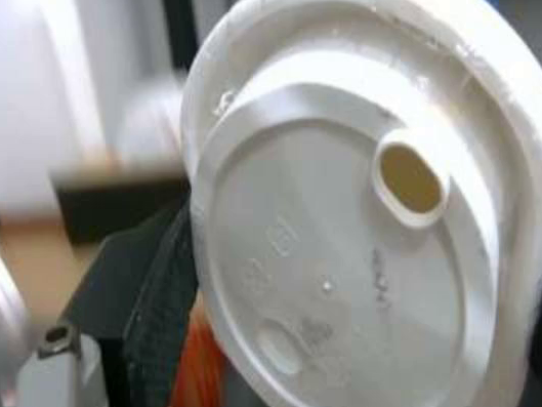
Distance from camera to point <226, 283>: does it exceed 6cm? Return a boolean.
True
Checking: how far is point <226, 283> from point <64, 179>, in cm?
My estimate is 58.0cm.
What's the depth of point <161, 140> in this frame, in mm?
I'd estimate 661mm.
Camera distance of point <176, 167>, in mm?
About 620mm.
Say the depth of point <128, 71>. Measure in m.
That's 0.815m.
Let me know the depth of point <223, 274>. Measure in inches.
About 4.7in.
